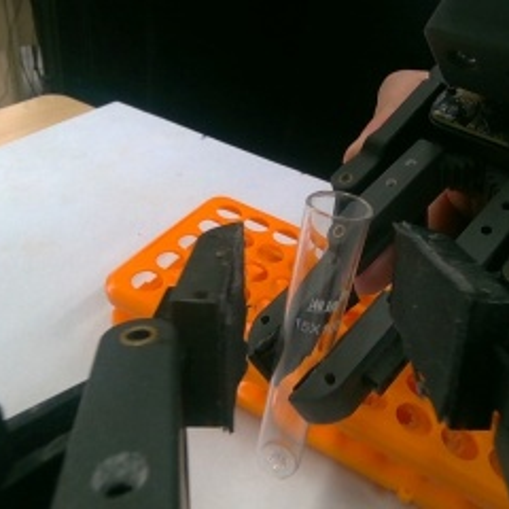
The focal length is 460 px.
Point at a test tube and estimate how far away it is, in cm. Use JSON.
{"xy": [319, 317], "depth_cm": 11.5}
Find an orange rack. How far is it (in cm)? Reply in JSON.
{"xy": [427, 461], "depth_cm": 20.5}
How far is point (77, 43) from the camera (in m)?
1.278
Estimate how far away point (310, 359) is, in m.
0.121
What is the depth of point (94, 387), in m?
0.061
